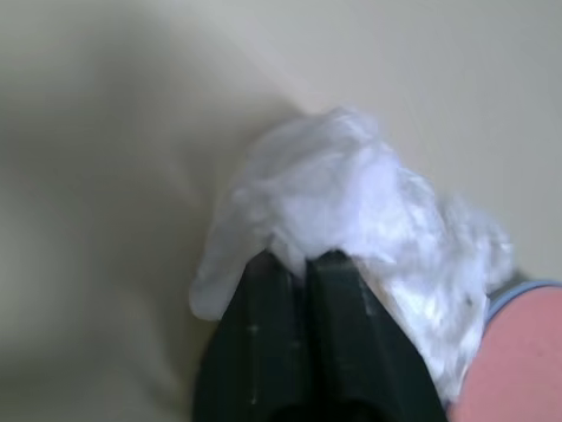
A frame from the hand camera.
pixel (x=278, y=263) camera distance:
80mm
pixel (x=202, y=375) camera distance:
63mm
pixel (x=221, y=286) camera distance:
105mm
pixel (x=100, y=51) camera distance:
122mm
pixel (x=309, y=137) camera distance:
115mm
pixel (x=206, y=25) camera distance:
150mm
